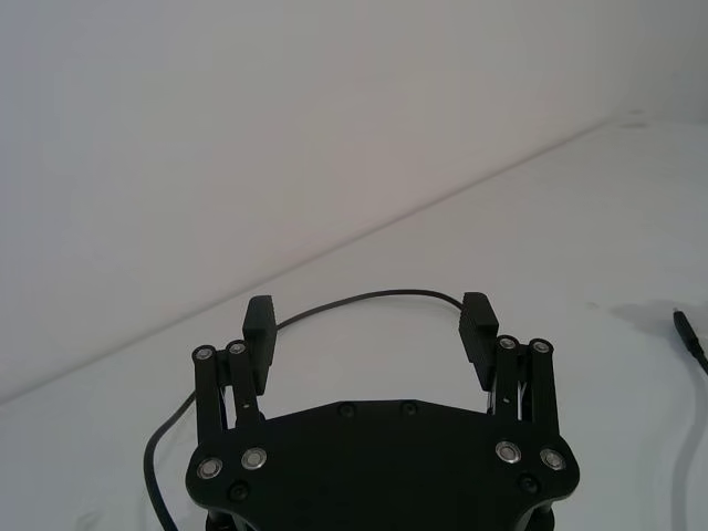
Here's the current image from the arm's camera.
Which object lies further away from the lens, the point at <145, 145> or the point at <589, 126>? -> the point at <589, 126>
I need to know which is nearer the camera, the point at <399, 487> or the point at <167, 176>. -> the point at <399, 487>
Between the point at <628, 454> and the point at <104, 300>, which is nearer the lens? -> the point at <628, 454>
Checking: how far is the point at <680, 225> from my camera right now? -> around 0.412m
Distance, the point at <167, 176> to the point at <628, 454>? -> around 0.407m
How far apart, point to point, are the point at <145, 145> and the point at <589, 126>? -> around 0.662m
